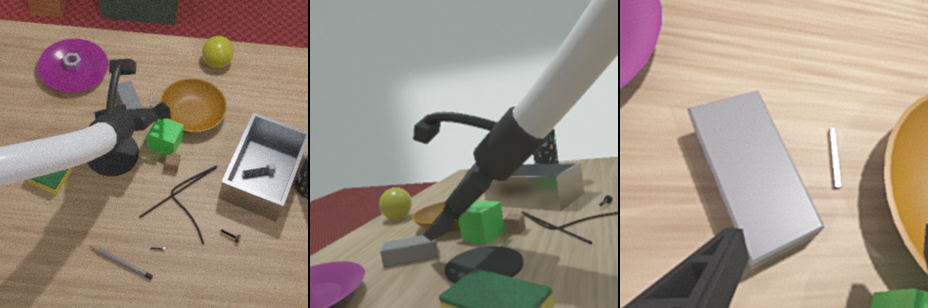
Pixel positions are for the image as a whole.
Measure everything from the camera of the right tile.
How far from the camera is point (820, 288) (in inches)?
6.25

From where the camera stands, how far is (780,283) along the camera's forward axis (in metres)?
0.160

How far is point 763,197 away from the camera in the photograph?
0.150 metres

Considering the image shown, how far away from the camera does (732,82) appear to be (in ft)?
0.665

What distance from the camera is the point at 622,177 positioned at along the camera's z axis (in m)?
0.178

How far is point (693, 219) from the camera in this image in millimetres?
171

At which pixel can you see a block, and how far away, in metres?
(756, 175), 0.154 metres
